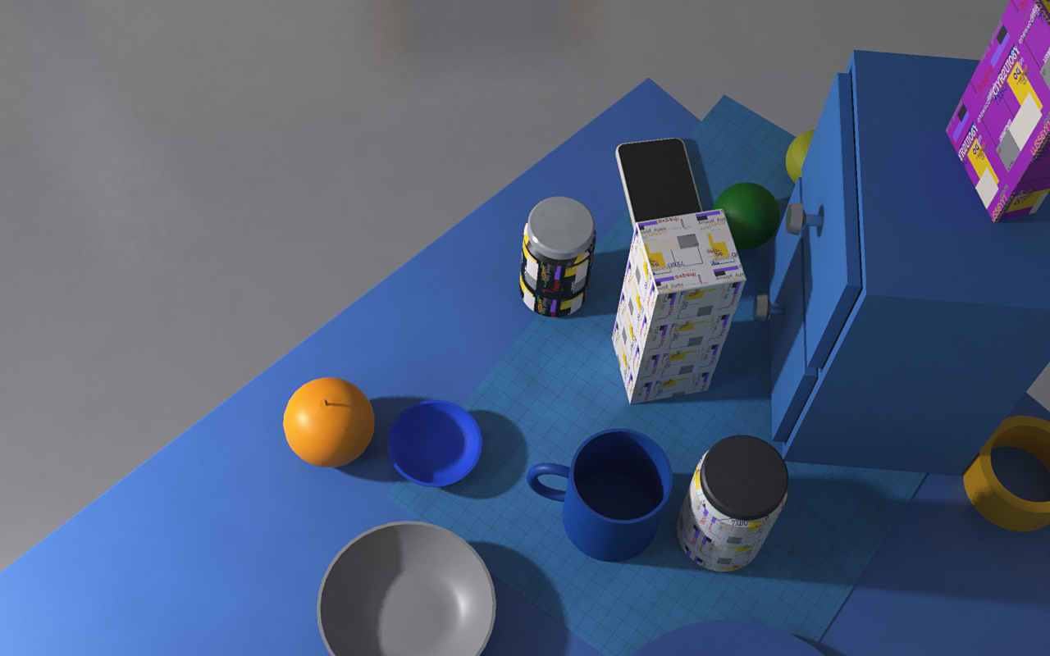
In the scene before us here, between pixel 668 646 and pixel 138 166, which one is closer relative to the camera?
pixel 668 646

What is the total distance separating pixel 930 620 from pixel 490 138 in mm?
1258

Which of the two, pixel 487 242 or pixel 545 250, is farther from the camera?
pixel 487 242

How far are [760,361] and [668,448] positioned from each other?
133 mm

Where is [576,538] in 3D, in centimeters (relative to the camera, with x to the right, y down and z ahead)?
(4.6, 18.8, 130.5)

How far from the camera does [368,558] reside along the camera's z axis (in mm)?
1291

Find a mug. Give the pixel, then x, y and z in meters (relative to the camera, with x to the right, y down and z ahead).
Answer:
[613, 490], at (0.081, 0.150, 1.345)

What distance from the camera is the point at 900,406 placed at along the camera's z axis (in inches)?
49.35

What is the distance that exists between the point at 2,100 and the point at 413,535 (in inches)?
54.81

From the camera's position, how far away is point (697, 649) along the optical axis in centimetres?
126.9

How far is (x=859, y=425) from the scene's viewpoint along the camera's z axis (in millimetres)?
1293

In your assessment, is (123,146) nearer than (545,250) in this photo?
No

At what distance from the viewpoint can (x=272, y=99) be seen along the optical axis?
93.11 inches

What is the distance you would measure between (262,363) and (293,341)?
0.057m

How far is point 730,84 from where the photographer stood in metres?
2.421

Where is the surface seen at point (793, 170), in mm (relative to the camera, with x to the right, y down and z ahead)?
(273, -161, 1488)

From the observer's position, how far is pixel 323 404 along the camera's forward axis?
1.296m

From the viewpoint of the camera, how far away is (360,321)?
1423mm
